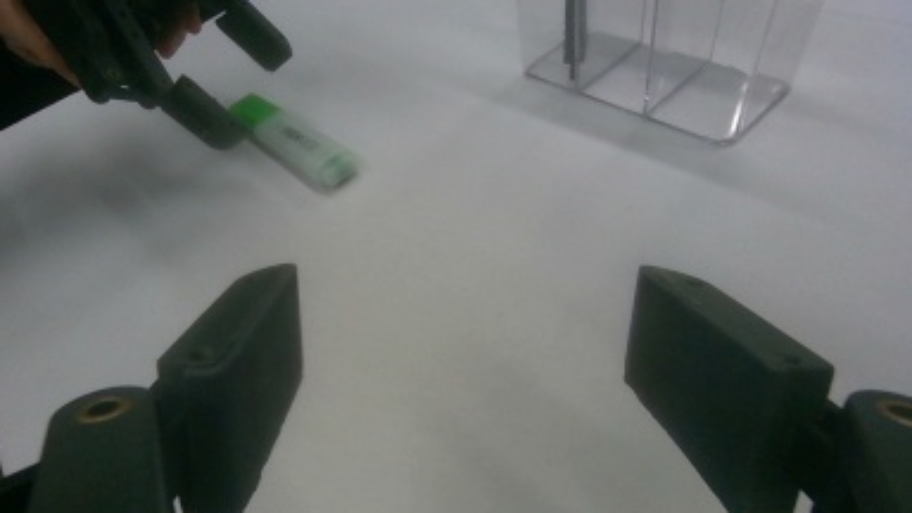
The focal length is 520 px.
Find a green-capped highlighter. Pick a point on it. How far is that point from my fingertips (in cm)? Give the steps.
Where the fingertips would meet: at (458, 291), depth ≈ 11.2 cm
Green-capped highlighter: at (319, 160), depth ≈ 27.6 cm
Forward = object depth − fingertip depth = 27.6 − 11.2 = 16.4 cm
Right of the fingertips ≈ -6.1 cm
Down from the fingertips ≈ -6.1 cm
Total distance = √(forward² + right² + down²) = √(16.4² + (-6.1)² + (-6.1)²) = 18.5 cm
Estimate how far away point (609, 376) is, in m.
0.180
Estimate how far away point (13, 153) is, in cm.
39.1
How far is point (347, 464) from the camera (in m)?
0.181
